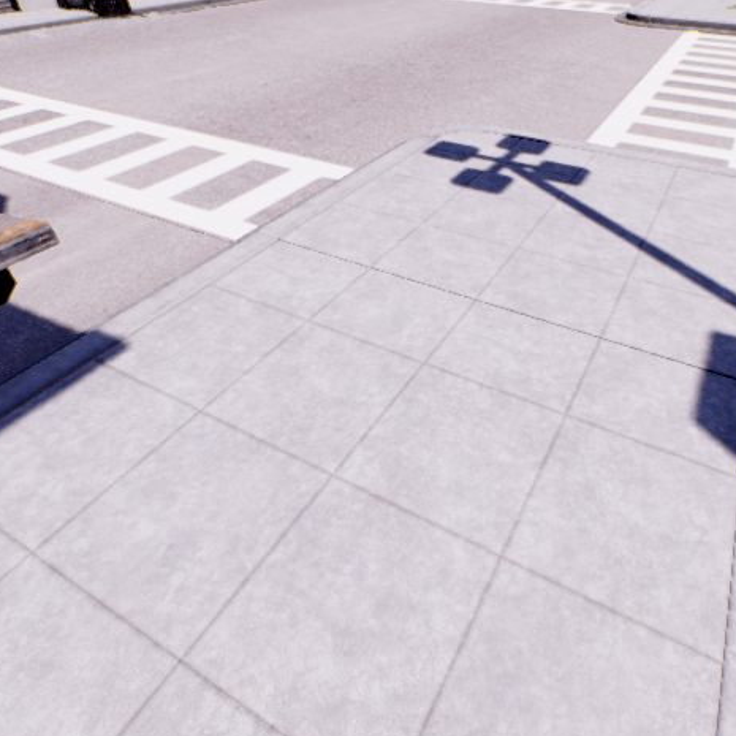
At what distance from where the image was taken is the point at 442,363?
441 centimetres

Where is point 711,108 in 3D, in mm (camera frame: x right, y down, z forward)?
(7566, -5661, 11172)

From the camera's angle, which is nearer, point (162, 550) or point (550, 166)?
point (162, 550)

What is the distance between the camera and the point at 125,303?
5.71m

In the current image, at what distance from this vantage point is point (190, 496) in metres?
3.42

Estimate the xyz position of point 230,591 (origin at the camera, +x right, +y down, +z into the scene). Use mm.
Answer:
(-794, 1303, 2899)

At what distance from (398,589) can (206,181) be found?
7.31 m

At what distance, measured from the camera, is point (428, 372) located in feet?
14.2

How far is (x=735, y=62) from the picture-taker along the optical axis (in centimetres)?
1464

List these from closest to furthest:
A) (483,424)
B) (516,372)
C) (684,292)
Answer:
1. (483,424)
2. (516,372)
3. (684,292)

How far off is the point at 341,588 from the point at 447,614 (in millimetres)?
628

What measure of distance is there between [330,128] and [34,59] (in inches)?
400

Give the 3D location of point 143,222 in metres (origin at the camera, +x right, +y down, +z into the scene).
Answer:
(-3.03, -1.94, 7.21)

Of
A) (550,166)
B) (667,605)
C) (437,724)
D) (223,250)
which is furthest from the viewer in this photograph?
(550,166)

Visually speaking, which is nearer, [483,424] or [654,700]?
[654,700]

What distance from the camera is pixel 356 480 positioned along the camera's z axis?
3.48 meters

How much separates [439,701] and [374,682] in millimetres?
339

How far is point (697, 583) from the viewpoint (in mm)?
2822

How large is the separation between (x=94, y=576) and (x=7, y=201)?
695 centimetres

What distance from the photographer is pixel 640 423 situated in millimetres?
3809

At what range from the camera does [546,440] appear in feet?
12.1

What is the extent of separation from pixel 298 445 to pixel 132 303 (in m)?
2.98

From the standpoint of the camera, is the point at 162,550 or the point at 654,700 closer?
the point at 654,700
